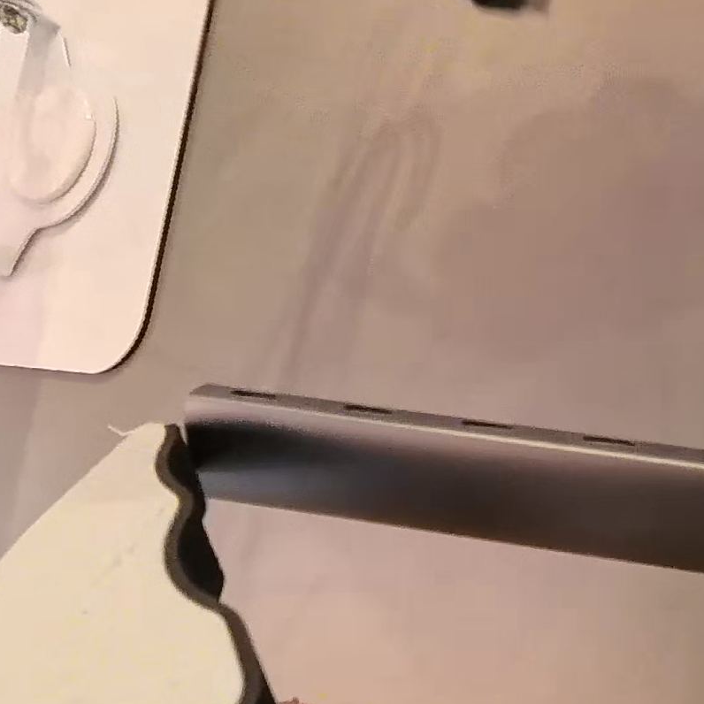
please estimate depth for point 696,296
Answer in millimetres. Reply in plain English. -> 214mm or so.
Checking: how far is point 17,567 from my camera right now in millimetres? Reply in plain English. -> Looks like 97mm.
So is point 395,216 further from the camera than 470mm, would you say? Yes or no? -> No.
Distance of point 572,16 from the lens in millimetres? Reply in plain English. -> I'd estimate 271mm.
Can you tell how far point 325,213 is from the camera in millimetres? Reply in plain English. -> It's 323mm away.
